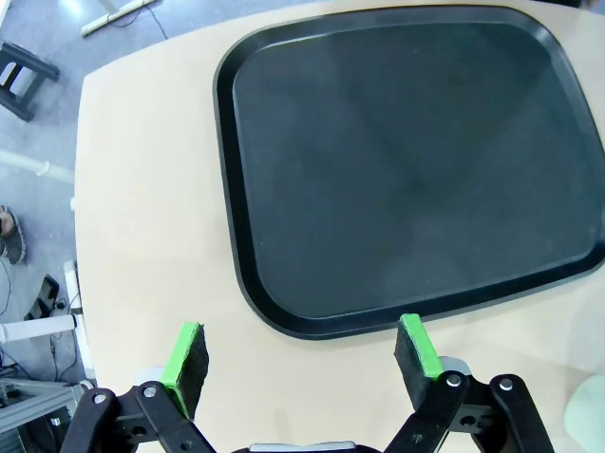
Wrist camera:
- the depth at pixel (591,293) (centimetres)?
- 22.9 cm or so.
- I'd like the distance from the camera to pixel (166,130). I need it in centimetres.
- 29.0 cm, roughly.
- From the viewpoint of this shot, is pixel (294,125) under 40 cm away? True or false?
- True
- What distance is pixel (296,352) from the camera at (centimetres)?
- It's about 25.6 cm away.
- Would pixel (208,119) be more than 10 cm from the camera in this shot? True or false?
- True
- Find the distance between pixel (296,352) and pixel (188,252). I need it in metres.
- Estimated: 0.120 m.
